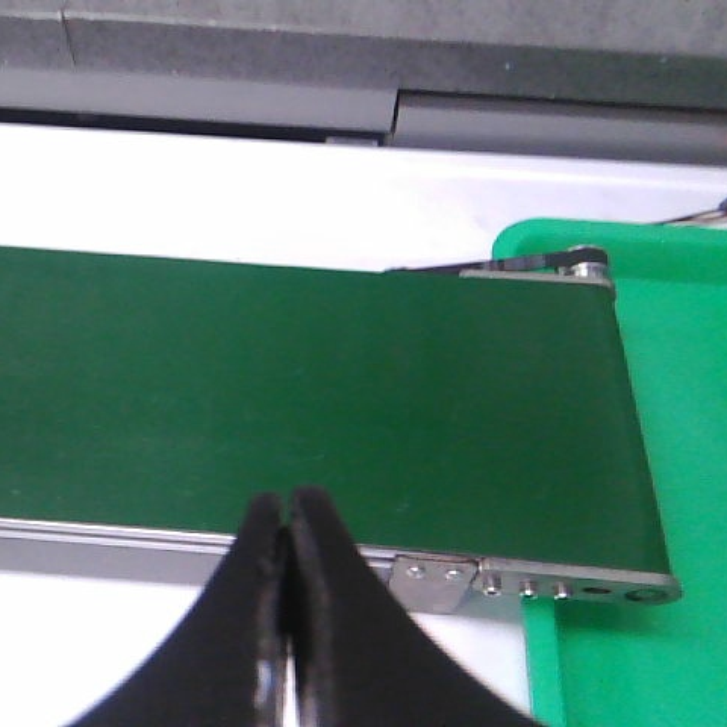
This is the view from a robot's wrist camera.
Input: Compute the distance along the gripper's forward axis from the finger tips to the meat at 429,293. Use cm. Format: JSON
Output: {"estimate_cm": null}
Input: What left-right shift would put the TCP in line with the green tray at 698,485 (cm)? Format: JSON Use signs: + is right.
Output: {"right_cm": 21.3}
